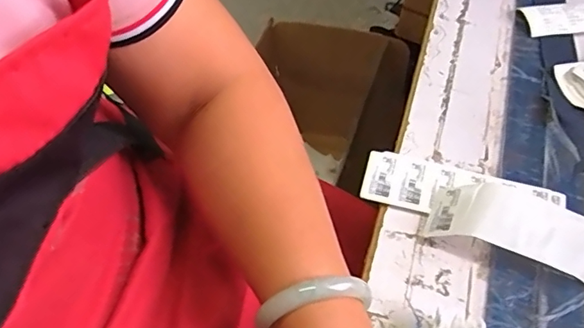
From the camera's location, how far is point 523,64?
0.510 m

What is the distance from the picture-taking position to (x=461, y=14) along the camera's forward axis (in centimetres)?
57.1

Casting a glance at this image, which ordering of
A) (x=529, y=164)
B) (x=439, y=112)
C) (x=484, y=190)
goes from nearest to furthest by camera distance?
(x=484, y=190)
(x=529, y=164)
(x=439, y=112)

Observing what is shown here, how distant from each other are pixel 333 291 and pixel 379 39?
35.30 inches

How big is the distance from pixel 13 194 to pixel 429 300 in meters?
0.276

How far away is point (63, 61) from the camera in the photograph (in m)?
0.211

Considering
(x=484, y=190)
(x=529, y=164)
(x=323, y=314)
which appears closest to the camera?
(x=323, y=314)

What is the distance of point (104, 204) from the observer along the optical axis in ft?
0.960

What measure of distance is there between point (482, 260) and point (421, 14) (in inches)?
31.17

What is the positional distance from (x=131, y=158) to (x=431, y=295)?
0.799 feet

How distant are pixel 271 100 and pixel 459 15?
35.4 cm

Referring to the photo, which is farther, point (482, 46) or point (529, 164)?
point (482, 46)

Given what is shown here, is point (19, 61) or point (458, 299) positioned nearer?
point (19, 61)

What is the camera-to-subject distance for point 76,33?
210mm

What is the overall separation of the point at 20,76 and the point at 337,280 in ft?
0.579

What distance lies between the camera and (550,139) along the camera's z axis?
442mm

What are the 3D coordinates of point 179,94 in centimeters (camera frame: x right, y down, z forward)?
(-6.5, -3.9, 28.6)

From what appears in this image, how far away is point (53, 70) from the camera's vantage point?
0.680 feet

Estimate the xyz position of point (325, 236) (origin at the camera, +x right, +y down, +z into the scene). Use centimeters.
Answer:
(2.0, 4.3, 28.4)

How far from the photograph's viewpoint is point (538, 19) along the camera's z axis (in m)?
0.549

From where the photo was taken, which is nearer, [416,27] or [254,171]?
[254,171]

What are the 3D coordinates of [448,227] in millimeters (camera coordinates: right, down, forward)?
(120, 49, 367)

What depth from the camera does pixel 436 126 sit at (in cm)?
46.4
